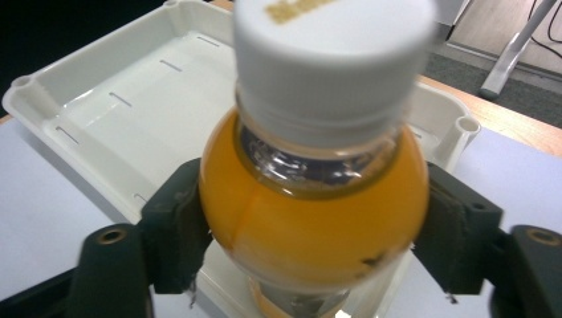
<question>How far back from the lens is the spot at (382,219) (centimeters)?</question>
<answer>about 6.4 centimeters</answer>
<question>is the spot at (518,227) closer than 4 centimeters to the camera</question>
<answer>no</answer>
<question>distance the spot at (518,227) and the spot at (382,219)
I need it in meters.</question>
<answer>about 0.032 meters</answer>
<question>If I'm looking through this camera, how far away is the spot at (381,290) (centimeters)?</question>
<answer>about 15.2 centimeters</answer>
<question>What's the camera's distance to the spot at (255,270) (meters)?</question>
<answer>about 0.069 meters</answer>
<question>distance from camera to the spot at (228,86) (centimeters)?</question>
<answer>about 28.4 centimeters</answer>
